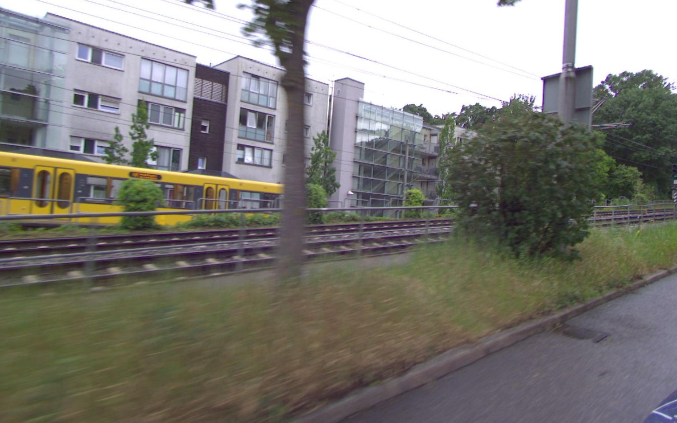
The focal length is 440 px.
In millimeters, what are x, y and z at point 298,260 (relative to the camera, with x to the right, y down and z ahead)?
(-842, 980, 9119)

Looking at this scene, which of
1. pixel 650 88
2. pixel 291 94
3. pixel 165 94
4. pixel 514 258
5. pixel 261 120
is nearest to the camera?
pixel 291 94

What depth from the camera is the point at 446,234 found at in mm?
6874

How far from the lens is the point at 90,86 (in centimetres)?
2585

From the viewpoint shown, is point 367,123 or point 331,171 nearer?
point 331,171

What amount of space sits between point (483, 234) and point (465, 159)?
1.46m

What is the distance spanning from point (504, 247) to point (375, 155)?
37550 mm

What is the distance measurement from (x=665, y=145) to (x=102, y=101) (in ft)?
219

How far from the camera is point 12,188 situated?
52.9ft

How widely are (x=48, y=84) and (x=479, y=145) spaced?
26398mm

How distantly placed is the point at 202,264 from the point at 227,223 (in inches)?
308

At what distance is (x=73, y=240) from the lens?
421 inches

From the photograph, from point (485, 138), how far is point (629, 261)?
3785 millimetres

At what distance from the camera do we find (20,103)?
25662 mm

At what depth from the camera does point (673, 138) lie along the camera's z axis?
61699 millimetres

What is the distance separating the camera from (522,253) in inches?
254

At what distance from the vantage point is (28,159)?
16.4m

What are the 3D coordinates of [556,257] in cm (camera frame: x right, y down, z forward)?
(311, 63, 659)

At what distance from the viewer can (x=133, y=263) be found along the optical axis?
8.37 metres

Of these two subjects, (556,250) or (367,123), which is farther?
(367,123)

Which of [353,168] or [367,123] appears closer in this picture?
[353,168]

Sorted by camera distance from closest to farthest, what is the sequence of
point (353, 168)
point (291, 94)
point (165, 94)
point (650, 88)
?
point (291, 94)
point (165, 94)
point (353, 168)
point (650, 88)

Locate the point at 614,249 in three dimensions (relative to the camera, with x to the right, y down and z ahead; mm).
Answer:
(4813, 630, 8090)
